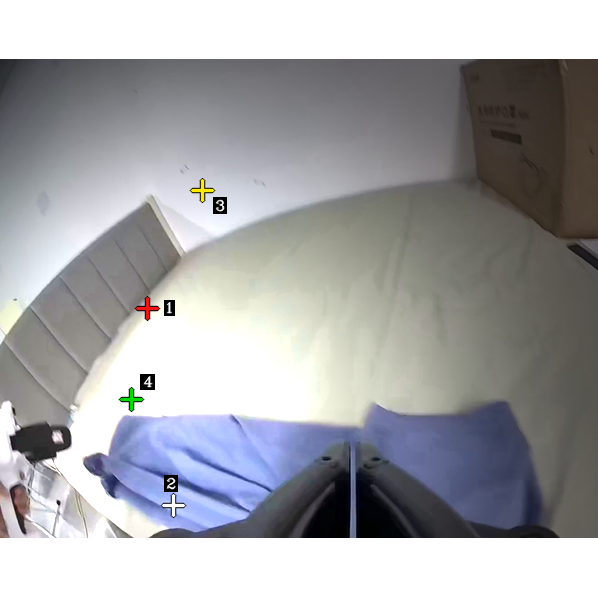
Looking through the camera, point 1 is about 88.8 centimetres away.
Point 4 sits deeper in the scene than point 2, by 25.0 centimetres.
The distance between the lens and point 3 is 114.8 centimetres.
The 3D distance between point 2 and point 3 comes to 123.9 centimetres.
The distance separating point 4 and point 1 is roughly 49.1 centimetres.
